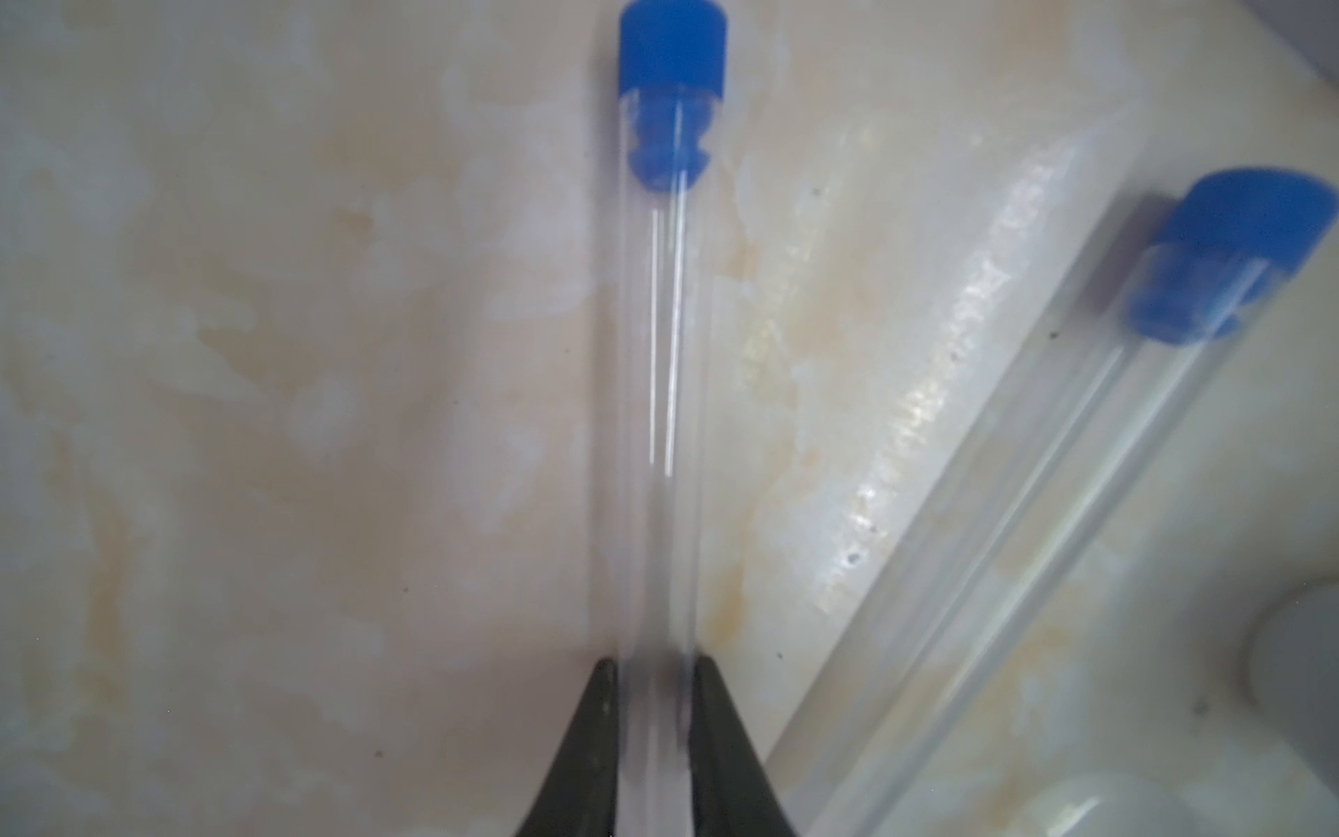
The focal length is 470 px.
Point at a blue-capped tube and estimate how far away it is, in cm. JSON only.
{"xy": [1118, 358], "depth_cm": 7.9}
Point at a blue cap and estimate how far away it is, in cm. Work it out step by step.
Location: (671, 33)
Edge pixels: (619, 47), (725, 48)
Size in the image = sqrt((725 - 619)^2 + (48 - 47)^2) = 106 px
Physical size: about 1.5 cm
Distance = focal length * physical size / size in the image = 470 * 1.5 / 106 = 6.7 cm
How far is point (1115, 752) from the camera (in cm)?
9.4
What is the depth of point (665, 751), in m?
0.094
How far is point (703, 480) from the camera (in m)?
0.087
